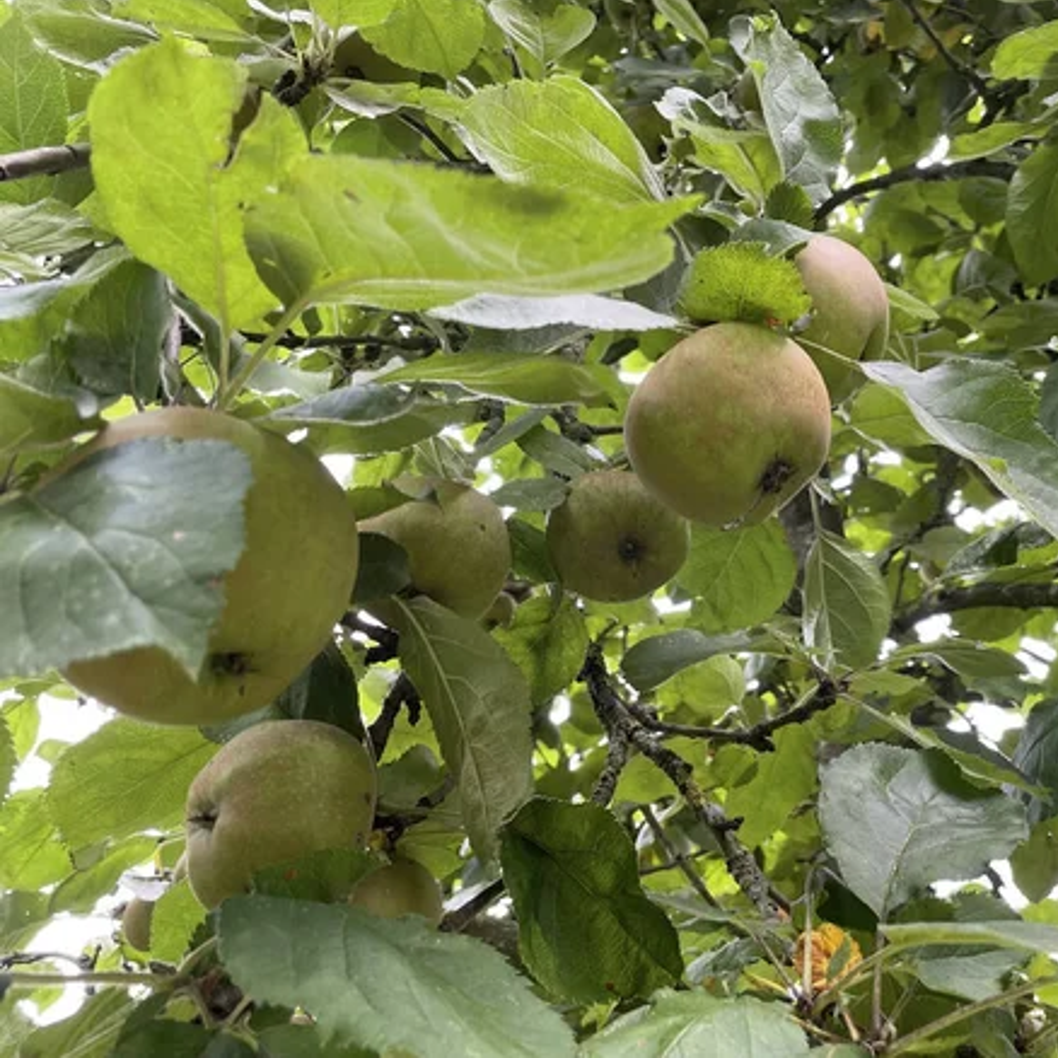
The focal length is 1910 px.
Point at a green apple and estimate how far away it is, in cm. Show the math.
Position in the image: (254, 590)
Edges: (192, 723), (288, 443)
Apparent size = sqrt((288 - 192)^2 + (723 - 443)^2) = 296 px
Physical size ≈ 7.0 cm
Distance = focal length * physical size / apparent size = 1910 * 7.0 / 296 = 45.2 cm
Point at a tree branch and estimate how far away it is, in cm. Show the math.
Position in the image: (682, 783)
Edges: (585, 658), (786, 909)
Apparent size = sqrt((786 - 585)^2 + (909 - 658)^2) = 322 px
Physical size ≈ 11.7 cm
Distance = focal length * physical size / apparent size = 1910 * 11.7 / 322 = 69.4 cm
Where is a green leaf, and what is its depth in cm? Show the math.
Position in the image: (445, 237)
Edges: (247, 228), (672, 247)
Apparent size = sqrt((672 - 247)^2 + (247 - 228)^2) = 425 px
Physical size ≈ 9.3 cm
Distance = focal length * physical size / apparent size = 1910 * 9.3 / 425 = 41.8 cm
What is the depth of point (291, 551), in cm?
44.6
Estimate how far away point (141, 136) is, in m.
0.434
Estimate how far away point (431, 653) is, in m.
0.571
